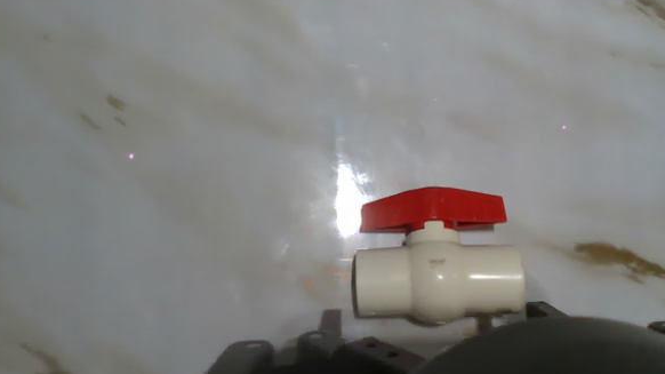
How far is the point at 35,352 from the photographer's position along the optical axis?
26.4cm

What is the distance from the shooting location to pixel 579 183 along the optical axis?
11.00 inches

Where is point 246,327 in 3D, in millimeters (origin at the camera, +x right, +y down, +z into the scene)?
(-44, 72, 266)

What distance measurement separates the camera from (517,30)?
294 mm

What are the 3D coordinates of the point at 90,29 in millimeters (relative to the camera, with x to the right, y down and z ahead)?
(-134, -87, 293)

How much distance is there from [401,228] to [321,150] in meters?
0.061

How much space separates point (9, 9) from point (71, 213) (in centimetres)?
12.2

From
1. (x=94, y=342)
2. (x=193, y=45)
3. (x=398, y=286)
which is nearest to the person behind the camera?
(x=398, y=286)

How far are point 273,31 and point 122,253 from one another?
0.145 metres

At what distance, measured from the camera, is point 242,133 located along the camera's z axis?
283mm

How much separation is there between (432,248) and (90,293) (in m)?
0.175

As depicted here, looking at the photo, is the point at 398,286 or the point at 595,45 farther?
the point at 595,45

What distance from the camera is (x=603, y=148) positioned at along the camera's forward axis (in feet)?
0.927

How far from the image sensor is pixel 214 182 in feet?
0.915

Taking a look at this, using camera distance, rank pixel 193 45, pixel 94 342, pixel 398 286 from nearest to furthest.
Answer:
pixel 398 286 < pixel 94 342 < pixel 193 45

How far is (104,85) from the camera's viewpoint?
28.7 centimetres

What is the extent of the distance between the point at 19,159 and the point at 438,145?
22.4 cm

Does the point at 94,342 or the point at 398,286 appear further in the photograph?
the point at 94,342

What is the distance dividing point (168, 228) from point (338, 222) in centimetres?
9.0

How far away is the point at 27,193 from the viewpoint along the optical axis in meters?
0.277

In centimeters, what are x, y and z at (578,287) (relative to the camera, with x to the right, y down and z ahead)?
(13.0, 5.3, 27.0)

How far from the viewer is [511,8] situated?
29.6 centimetres
